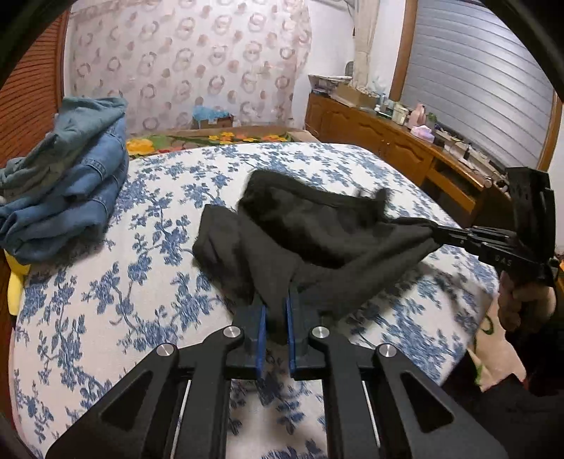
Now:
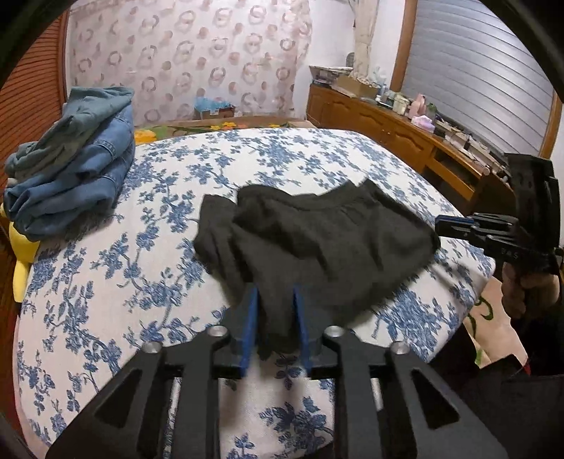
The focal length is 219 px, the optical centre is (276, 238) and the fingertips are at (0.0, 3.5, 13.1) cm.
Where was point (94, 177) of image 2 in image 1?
[83, 200]
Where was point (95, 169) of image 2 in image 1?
[83, 192]
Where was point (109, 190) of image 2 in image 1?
[99, 214]
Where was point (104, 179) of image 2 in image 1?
[93, 202]
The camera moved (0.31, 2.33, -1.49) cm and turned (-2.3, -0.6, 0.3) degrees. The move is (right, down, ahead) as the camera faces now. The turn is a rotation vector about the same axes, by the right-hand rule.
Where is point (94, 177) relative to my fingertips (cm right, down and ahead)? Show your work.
Same point in image 1: (83, 200)
Lens distortion: too large to triangulate
Estimated depth ≈ 17.5 cm
Right of the camera ≈ -20.3 cm
Down from the camera ≈ -6.8 cm
Offset = (right, down, depth) − fingertips = (-20.3, -6.8, 17.5) − (0.0, 3.5, 13.1) = (-20.3, -10.3, 4.4) cm
Would the fingertips close on that exact spot? no
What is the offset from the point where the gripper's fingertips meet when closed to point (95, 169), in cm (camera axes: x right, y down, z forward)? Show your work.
Same point in image 1: (83, 192)
Lens distortion: too large to triangulate
Estimated depth ≈ 16.9 cm
Right of the camera ≈ -19.8 cm
Down from the camera ≈ -7.5 cm
Offset = (right, down, depth) − fingertips = (-19.8, -7.5, 16.9) − (0.0, 3.5, 13.1) = (-19.8, -11.0, 3.8) cm
Would the fingertips close on that exact spot? no
